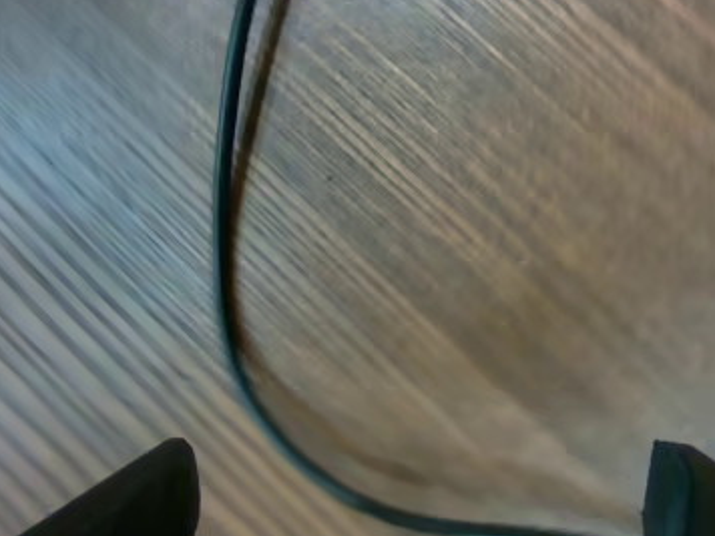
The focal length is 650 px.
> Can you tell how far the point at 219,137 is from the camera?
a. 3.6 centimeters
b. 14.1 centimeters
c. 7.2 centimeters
b
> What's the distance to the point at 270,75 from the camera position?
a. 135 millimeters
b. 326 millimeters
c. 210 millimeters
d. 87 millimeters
a
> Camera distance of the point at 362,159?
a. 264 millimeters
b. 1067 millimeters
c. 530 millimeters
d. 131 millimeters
d
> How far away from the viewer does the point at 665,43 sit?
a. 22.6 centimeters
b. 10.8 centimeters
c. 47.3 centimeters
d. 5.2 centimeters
b
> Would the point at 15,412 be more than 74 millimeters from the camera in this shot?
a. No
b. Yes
b
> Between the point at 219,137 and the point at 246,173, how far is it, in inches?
0.4 inches.
